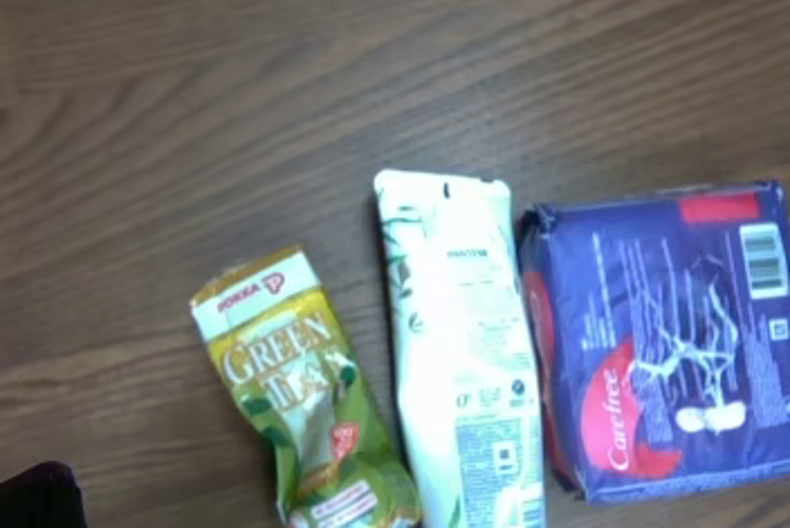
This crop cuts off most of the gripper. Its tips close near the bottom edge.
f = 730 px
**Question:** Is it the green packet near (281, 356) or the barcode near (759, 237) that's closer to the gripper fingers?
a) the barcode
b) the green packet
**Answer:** b

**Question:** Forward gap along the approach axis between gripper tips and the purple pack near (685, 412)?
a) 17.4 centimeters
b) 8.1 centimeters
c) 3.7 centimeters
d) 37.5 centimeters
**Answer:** a

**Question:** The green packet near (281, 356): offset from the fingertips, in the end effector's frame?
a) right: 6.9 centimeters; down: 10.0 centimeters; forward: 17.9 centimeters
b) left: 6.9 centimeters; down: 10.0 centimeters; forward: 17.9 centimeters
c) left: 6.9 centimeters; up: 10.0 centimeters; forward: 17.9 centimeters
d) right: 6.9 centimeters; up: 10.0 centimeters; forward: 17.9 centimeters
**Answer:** b

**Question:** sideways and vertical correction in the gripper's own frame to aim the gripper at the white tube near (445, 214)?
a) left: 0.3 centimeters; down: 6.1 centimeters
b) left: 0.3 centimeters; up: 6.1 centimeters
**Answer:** a

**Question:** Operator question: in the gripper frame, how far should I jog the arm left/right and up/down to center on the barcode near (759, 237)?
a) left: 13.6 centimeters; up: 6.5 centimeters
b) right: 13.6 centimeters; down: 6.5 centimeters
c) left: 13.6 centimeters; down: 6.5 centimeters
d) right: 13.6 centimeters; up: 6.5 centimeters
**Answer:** b

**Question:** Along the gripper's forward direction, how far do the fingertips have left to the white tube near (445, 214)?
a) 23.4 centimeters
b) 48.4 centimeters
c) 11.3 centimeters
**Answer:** a

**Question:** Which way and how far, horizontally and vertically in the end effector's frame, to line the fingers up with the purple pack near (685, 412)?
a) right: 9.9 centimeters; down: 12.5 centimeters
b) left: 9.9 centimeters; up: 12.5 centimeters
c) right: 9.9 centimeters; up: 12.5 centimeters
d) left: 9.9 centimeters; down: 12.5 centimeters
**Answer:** a

